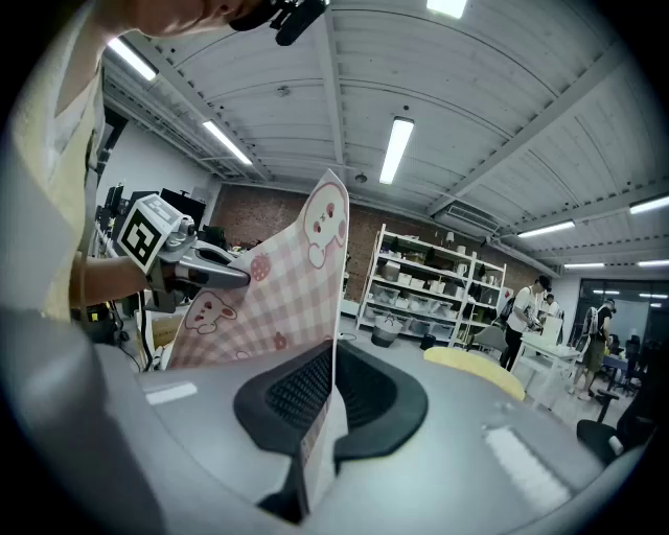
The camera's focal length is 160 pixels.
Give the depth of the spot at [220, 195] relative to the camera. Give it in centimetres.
387 cm
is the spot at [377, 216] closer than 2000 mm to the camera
no
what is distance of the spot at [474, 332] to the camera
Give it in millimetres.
2694 mm
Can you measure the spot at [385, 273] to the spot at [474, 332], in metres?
2.60 m
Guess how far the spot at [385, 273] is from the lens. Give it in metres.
2.74 m
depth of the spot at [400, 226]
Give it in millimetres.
3386 mm
